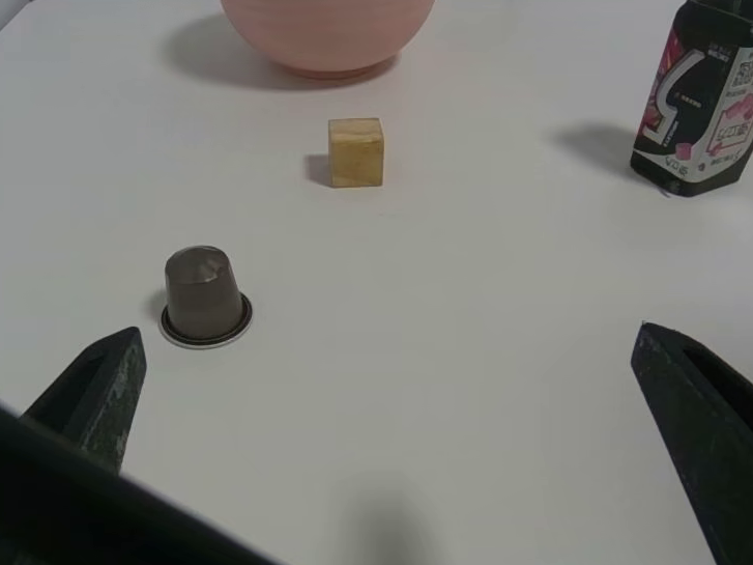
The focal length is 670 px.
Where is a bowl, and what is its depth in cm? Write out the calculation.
Position in the image: (328, 30)
Edge pixels: (238, 32), (416, 32)
Size in pixels = 416 - 238 = 178 px
Actual size: about 10.5 cm
Depth = focal length * actual size / size in pixels = 670 * 10.5 / 178 = 39.5 cm
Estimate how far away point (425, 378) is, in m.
0.238
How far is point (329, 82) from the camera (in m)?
0.419
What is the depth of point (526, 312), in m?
0.263
